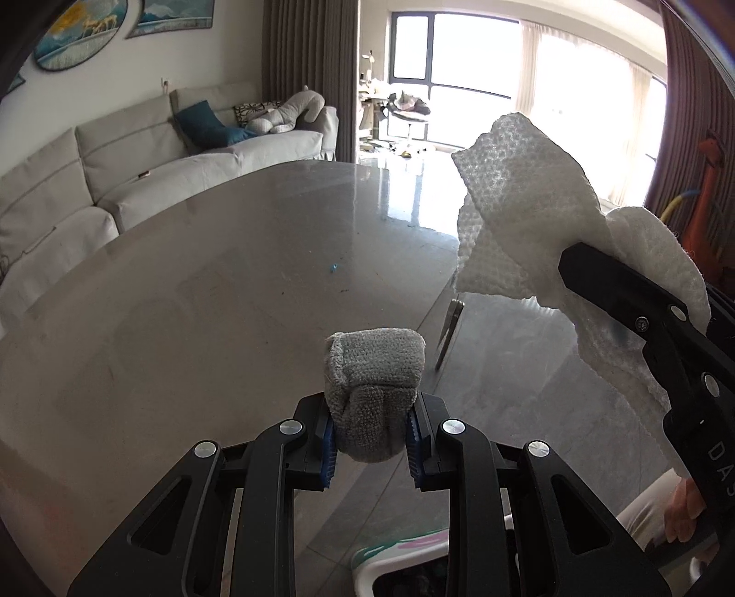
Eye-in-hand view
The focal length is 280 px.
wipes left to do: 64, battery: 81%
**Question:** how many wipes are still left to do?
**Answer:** there are 64 wipes left to do.

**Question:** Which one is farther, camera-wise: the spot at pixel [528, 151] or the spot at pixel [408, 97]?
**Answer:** The spot at pixel [408, 97] is further.

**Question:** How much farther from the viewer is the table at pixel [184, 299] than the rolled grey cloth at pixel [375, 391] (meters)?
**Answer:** It's 0.207 m deeper.

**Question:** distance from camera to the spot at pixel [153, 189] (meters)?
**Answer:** 0.885 m from the camera.

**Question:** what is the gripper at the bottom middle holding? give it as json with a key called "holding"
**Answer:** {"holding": "grey cloth"}

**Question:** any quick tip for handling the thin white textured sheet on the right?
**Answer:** grip gently so it doesn't tear

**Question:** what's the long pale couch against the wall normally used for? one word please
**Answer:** sitting

